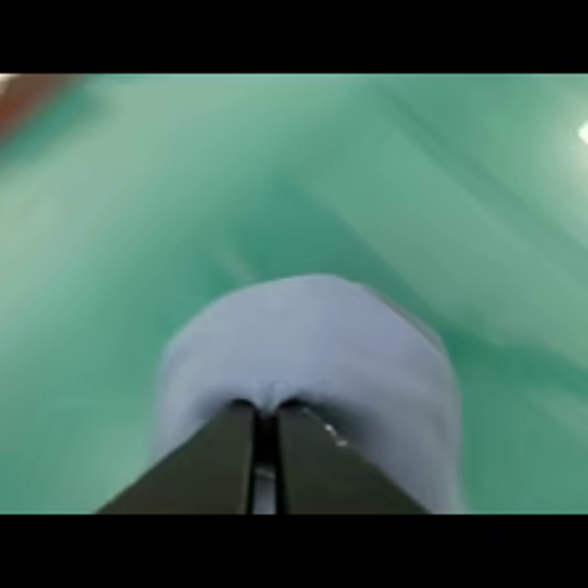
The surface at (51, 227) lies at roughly 57.5 cm from the camera.
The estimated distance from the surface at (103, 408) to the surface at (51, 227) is 18.0 cm.
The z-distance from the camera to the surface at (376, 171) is 55.2 cm.
